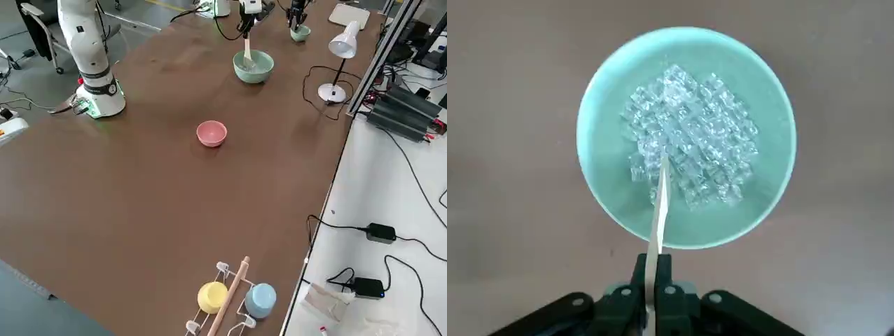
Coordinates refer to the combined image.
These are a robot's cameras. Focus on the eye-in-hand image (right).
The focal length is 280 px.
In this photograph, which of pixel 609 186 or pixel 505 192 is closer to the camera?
pixel 609 186

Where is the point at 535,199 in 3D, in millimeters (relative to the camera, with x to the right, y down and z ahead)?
(-205, 48, 414)

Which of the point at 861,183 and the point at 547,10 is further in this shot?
the point at 547,10

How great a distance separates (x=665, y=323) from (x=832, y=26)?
1.067 feet

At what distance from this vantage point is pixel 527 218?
42.5cm

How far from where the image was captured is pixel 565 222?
411 millimetres

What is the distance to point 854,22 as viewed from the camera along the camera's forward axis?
0.276 m

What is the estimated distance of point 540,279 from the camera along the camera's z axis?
1.478 feet

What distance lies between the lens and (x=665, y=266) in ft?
0.427

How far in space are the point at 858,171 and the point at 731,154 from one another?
0.151 meters

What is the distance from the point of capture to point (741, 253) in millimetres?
362

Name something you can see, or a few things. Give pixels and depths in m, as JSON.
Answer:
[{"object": "spoon", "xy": [659, 204], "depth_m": 0.180}, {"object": "large green bowl", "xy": [778, 176], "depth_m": 0.241}]

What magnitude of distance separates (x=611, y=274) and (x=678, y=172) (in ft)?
0.705

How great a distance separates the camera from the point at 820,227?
1.088 feet

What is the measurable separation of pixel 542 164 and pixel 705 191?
0.245m

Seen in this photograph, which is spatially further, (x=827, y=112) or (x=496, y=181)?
(x=496, y=181)

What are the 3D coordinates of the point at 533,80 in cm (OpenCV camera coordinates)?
(-18.5, -11.9, 37.1)

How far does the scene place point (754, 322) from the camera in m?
0.087
